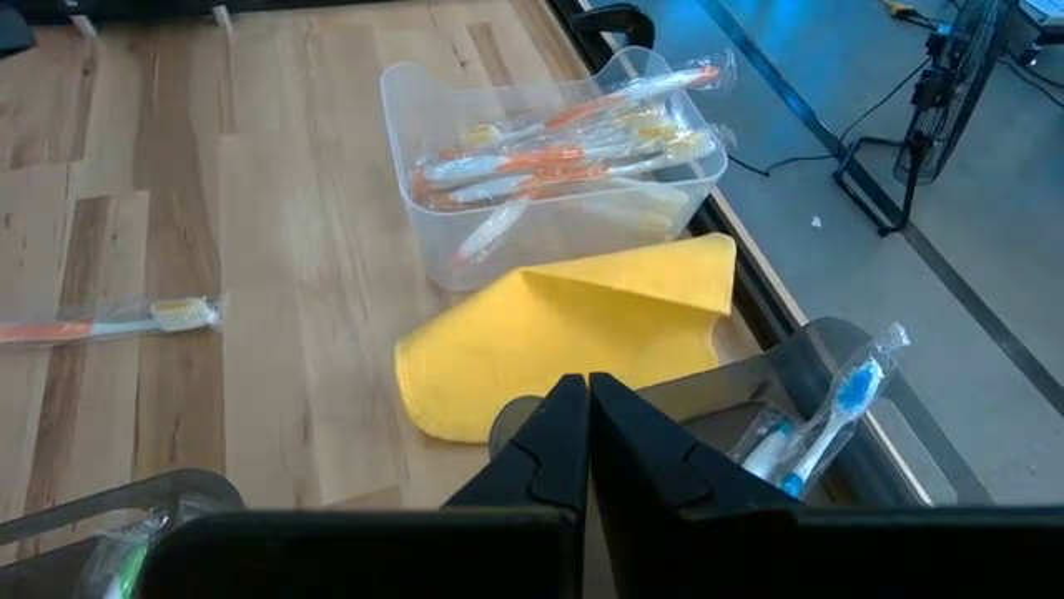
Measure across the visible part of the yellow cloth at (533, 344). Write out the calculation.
Real size ~ 20.3 cm
Endpoints: (397, 388), (731, 281)
Size in pixels = sqrt((731 - 397)**2 + (388 - 281)**2) = 351 px
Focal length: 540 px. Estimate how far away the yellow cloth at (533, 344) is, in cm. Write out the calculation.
Depth = focal length * real size / size in pixels = 540 * 20.3 / 351 = 31.2 cm
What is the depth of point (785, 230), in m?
1.68
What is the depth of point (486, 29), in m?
0.53
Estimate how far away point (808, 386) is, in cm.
29.4
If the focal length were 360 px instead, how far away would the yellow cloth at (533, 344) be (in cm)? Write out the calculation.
Depth = focal length * real size / size in pixels = 360 * 20.3 / 351 = 20.8 cm
